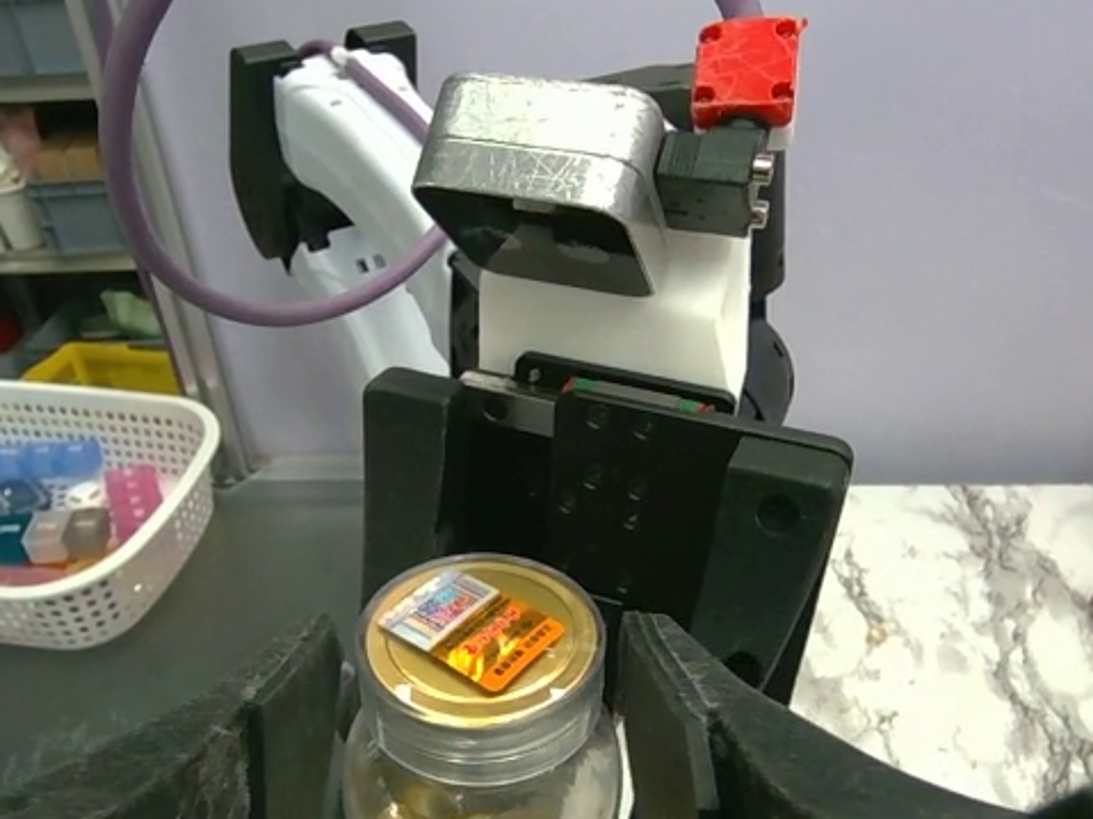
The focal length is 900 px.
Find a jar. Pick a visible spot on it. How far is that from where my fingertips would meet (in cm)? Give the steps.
Where the fingertips would meet: pixel (481, 628), depth ≈ 14.9 cm
Jar: pixel (480, 751), depth ≈ 13.3 cm
Forward = object depth − fingertip depth = 13.3 − 14.9 = -1.6 cm
Right of the fingertips ≈ 0.1 cm
Down from the fingertips ≈ 1.6 cm
Distance = √(forward² + right² + down²) = √((-1.6)² + 0.1² + 1.6²) = 2.3 cm
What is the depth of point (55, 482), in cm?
77.7
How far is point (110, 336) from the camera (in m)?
2.313
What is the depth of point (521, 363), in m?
0.205
